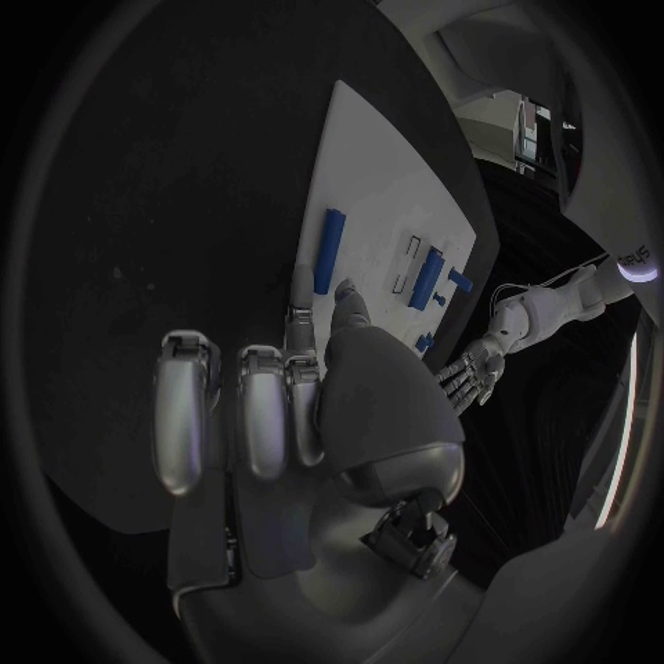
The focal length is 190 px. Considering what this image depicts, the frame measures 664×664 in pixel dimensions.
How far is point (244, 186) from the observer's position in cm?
8.8

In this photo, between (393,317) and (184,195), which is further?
(393,317)

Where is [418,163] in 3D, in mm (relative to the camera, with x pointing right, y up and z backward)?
(92, 136, -147)

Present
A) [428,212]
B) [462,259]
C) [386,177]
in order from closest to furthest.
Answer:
[386,177], [428,212], [462,259]

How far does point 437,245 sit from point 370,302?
5.33 inches

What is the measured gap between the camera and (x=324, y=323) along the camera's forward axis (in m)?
0.172

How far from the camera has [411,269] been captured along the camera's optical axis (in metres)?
0.197

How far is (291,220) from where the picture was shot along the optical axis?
11.4cm

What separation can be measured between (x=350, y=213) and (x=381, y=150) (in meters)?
0.053

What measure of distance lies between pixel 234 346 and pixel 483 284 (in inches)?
32.25

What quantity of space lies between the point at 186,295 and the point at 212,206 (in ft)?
0.153

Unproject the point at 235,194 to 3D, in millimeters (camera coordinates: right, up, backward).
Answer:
(-53, 63, -88)

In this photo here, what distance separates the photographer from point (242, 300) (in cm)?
12.2

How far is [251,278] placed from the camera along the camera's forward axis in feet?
0.387

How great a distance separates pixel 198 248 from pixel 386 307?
20.2cm

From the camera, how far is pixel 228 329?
124mm

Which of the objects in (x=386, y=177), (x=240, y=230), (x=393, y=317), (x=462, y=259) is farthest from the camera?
(x=462, y=259)

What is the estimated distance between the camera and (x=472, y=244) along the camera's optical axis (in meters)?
0.313

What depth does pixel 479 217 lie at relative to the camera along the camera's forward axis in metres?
0.291

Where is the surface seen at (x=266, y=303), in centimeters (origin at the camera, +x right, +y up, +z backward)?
(-4.6, 1.6, -13.3)

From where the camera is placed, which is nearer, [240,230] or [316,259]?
[240,230]

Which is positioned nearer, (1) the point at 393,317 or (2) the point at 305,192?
(2) the point at 305,192

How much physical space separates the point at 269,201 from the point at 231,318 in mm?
69
